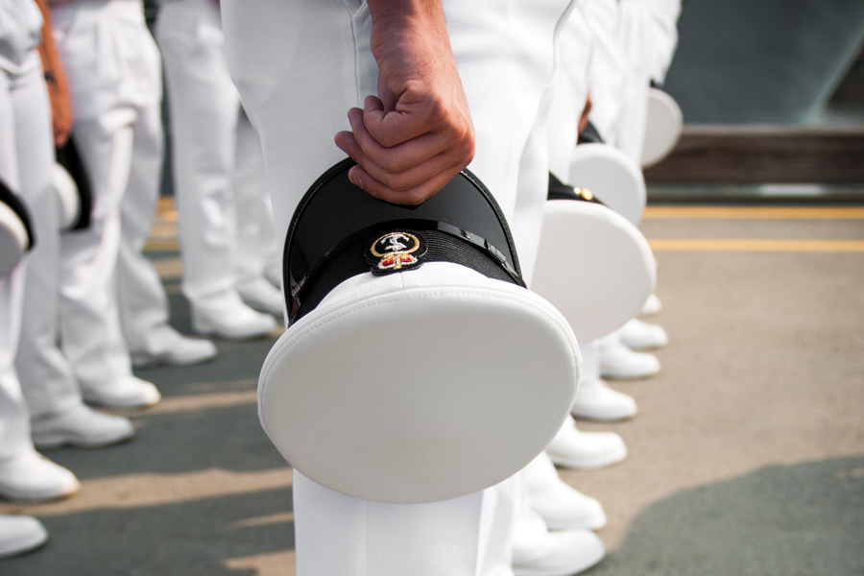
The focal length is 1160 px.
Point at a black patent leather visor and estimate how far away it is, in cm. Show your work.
Location: (390, 235)
Edge pixels: (286, 247), (507, 226)
Span in pixels = sqrt((507 - 286)^2 + (247 - 226)^2) = 222 px
Actual span ≈ 18.3 cm
Distance from the camera = focal length * actual span / span in pixels = 1160 * 18.3 / 222 = 95.6 cm
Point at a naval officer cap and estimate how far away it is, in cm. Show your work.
Location: (411, 348)
Edge pixels: (345, 160), (463, 494)
Span in pixels = sqrt((463 - 345)^2 + (494 - 160)^2) = 354 px
Actual span ≈ 28.5 cm
Distance from the camera = focal length * actual span / span in pixels = 1160 * 28.5 / 354 = 93.4 cm
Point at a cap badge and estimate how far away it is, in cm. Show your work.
Location: (396, 252)
Edge pixels: (370, 260), (424, 244)
Span in pixels = sqrt((424 - 370)^2 + (260 - 244)^2) = 56 px
Actual span ≈ 4.6 cm
Distance from the camera = focal length * actual span / span in pixels = 1160 * 4.6 / 56 = 95.3 cm
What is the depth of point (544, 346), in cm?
91.7
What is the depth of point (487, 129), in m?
0.995
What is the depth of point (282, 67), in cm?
97.0
